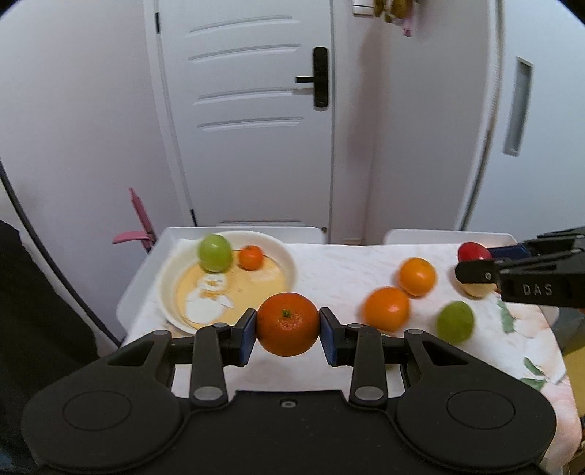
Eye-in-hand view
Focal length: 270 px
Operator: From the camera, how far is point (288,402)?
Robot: About 0.061 m.
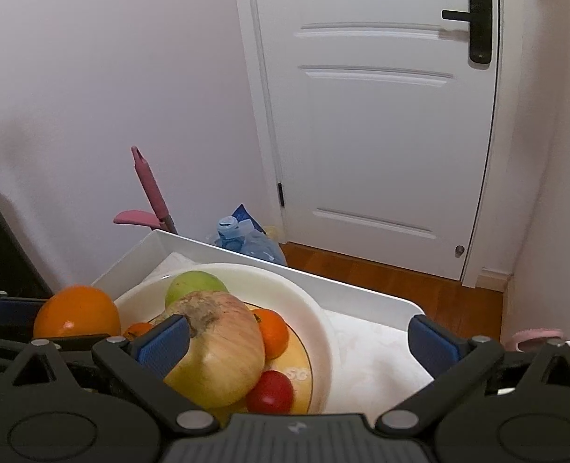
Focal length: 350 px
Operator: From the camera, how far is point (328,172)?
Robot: About 1.259 m.
